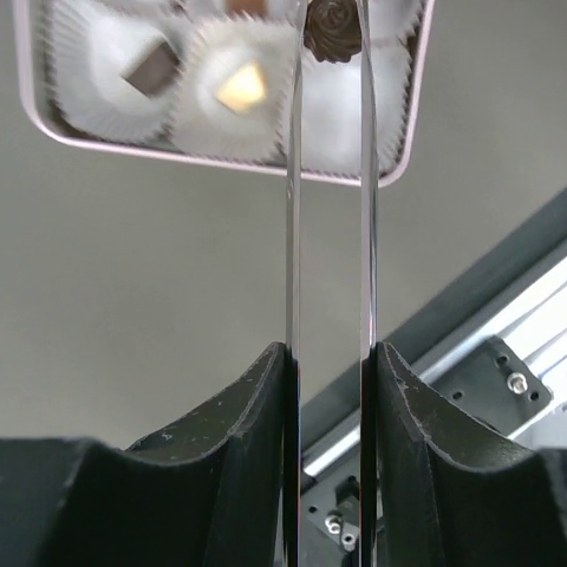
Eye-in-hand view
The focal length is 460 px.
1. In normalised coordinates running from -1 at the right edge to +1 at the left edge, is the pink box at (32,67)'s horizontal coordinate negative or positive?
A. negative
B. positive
B. positive
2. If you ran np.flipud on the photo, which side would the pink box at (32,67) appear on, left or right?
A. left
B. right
A. left
